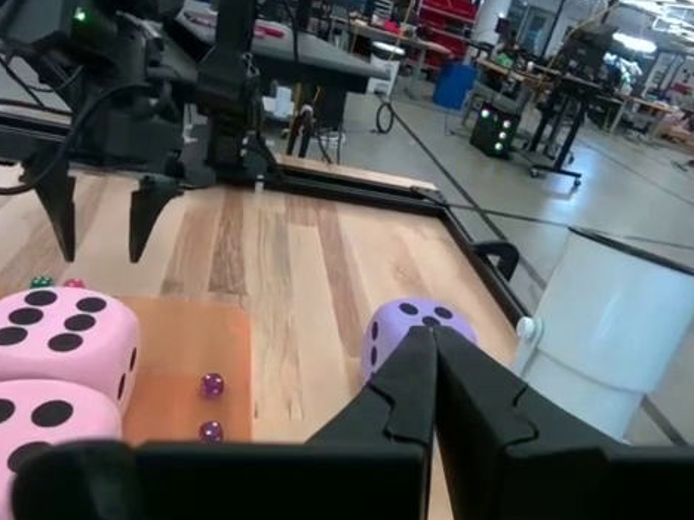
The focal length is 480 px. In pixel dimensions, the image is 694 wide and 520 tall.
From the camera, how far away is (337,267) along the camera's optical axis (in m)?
0.607

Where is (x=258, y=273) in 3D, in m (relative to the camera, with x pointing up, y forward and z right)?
(-0.015, 0.556, -0.099)

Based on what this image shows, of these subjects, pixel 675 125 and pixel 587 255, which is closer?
pixel 587 255

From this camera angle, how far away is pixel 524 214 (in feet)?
11.184

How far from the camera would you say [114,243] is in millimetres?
540

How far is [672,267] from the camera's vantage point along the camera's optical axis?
30.9cm

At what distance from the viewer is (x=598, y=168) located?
194.51 inches

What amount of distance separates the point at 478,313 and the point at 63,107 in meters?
0.738

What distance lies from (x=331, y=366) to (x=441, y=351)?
370 millimetres

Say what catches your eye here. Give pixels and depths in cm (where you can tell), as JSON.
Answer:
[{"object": "white bin", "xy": [616, 342], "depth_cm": 32.1}, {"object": "purple die", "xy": [412, 319]}]

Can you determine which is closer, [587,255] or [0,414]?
[0,414]

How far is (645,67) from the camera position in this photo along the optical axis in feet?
16.378

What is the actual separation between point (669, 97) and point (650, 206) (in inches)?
60.62

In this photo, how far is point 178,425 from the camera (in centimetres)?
35.5

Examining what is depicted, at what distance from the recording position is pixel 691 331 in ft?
8.330

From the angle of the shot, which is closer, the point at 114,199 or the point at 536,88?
the point at 114,199

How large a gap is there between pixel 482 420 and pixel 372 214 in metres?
0.723

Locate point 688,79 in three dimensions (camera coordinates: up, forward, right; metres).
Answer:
(1.950, 4.862, 3.677)
